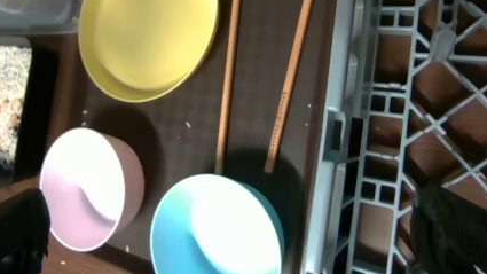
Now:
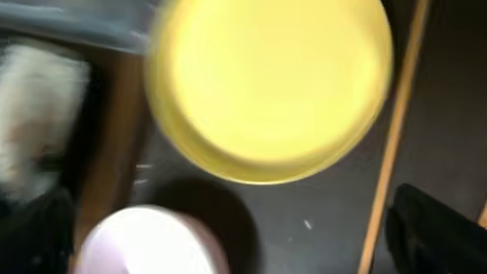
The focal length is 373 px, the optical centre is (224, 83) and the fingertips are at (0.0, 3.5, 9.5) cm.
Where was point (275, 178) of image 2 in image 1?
[160, 93]
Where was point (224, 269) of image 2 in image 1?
[136, 166]
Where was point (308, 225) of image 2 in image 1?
[188, 124]
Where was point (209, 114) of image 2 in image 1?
[119, 62]
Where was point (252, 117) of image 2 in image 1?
[147, 57]
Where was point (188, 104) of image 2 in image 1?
[106, 60]
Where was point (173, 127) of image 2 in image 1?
[100, 77]
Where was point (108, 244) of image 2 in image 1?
[57, 164]
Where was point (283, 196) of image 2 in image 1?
[171, 107]
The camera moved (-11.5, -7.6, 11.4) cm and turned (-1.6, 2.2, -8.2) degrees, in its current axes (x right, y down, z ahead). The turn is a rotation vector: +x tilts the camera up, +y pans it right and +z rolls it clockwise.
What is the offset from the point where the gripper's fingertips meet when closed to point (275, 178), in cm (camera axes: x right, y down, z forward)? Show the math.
Same point in image 1: (160, 93)
Lens distortion: small
Corrected for the turn = (160, 93) rotated by (1.6, -2.2, 8.2) degrees = (145, 72)
Parallax in x = 145 − 275 = -130 px
Pixels from centre = 145 − 224 = -79 px
Depth = (focal length × move right − pixels from centre × move ahead) ÷ parallax = (373 × (-11.5) − (-79) × 11.4) ÷ (-130) = (-4289.5 − (-900.6)) ÷ (-130) = -3388.9 ÷ (-130) = 26.1 cm
Right of the camera = (x − centre x) × depth ÷ focal length = (275 − 224) × 26.1 ÷ 373 = 3.6 cm
Down from the camera = (y − centre y) × depth ÷ focal length = (178 − 83) × 26.1 ÷ 373 = 6.6 cm
Offset = (right, down, depth) − fingertips = (3.6, 6.6, 26.1) − (0.0, 3.5, 9.5) = (3.6, 3.1, 16.6) cm
Would the fingertips close on that exact spot? no
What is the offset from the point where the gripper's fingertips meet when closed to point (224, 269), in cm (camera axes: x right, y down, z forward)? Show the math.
Same point in image 1: (136, 166)
Lens distortion: small
Corrected for the turn = (136, 166) rotated by (1.6, -2.2, 8.2) degrees = (111, 142)
Parallax in y = 142 − 269 = -127 px
Pixels from centre = 142 − 83 = 59 px
Depth = (focal length × move down − pixels from centre × move ahead) ÷ parallax = (373 × (-7.6) − 59 × 11.4) ÷ (-127) = (-2834.8 − 672.6) ÷ (-127) = -3507.4 ÷ (-127) = 27.6 cm
Right of the camera = (x − centre x) × depth ÷ focal length = (224 − 224) × 27.6 ÷ 373 = 0.0 cm
Down from the camera = (y − centre y) × depth ÷ focal length = (269 − 83) × 27.6 ÷ 373 = 13.8 cm
Offset = (right, down, depth) − fingertips = (0.0, 13.8, 27.6) − (0.0, 3.5, 9.5) = (0.0, 10.3, 18.1) cm
Would the fingertips close on that exact spot? no
